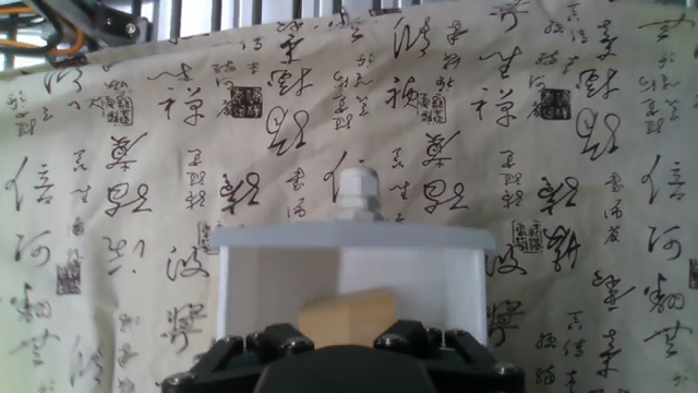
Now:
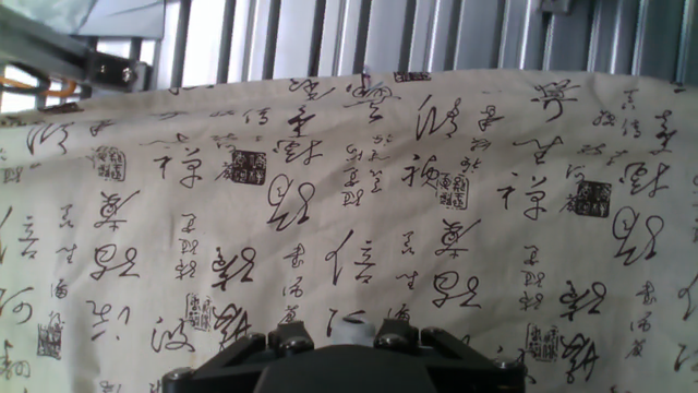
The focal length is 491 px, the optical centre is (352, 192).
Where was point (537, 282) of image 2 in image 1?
[515, 181]
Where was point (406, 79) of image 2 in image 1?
[380, 13]
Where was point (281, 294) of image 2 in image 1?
[286, 215]
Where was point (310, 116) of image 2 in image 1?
[299, 39]
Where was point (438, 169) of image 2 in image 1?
[417, 90]
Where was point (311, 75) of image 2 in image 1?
[296, 18]
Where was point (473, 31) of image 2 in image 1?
out of view
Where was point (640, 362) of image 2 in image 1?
[618, 247]
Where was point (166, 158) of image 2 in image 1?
[170, 101]
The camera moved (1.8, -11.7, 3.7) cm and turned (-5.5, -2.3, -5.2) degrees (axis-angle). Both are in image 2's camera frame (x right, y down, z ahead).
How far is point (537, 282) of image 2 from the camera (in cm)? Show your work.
Same point in image 1: (515, 181)
Lens distortion: small
Without the rotation = (515, 181) rotated by (5.5, 2.3, 5.2) degrees = (541, 149)
Shift in y = 149 - 282 = -133 px
Pixels from centre = 149 - 192 = -43 px
Depth = (focal length · move down - pixels from centre · move ahead) / shift = (491 · (-11.7) - (-43) · 3.7) / (-133) = (-5744.7 - (-159.1)) / (-133) = -5585.6 / (-133) = 42.0 cm
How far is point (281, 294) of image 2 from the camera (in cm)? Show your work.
Same point in image 1: (286, 215)
Lens distortion: small
Without the rotation = (286, 215) rotated by (5.5, 2.3, 5.2) degrees = (306, 163)
Shift in y = 163 - 294 = -131 px
Pixels from centre = 163 - 192 = -29 px
Depth = (focal length · move down - pixels from centre · move ahead) / shift = (491 · (-11.7) - (-29) · 3.7) / (-131) = (-5744.7 - (-107.3)) / (-131) = -5637.4 / (-131) = 43.0 cm
